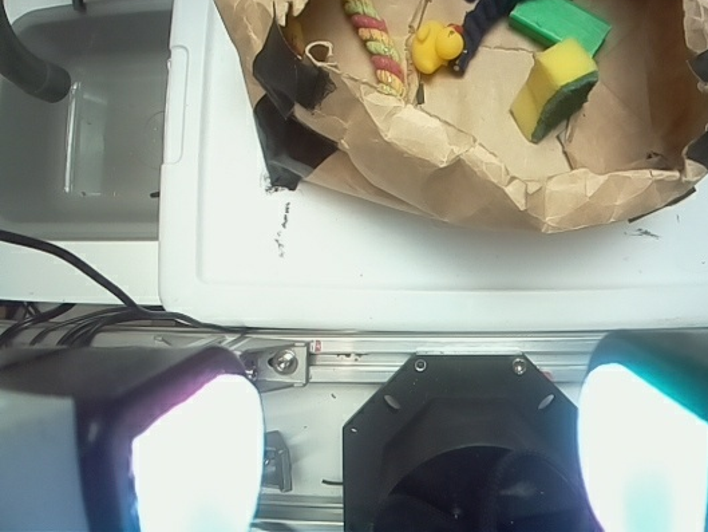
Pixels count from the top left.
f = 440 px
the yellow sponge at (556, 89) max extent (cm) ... 6.4
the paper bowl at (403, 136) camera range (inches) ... 6.9
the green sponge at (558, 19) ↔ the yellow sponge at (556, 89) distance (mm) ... 67
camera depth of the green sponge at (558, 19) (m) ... 0.279
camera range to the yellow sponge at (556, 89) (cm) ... 24.4
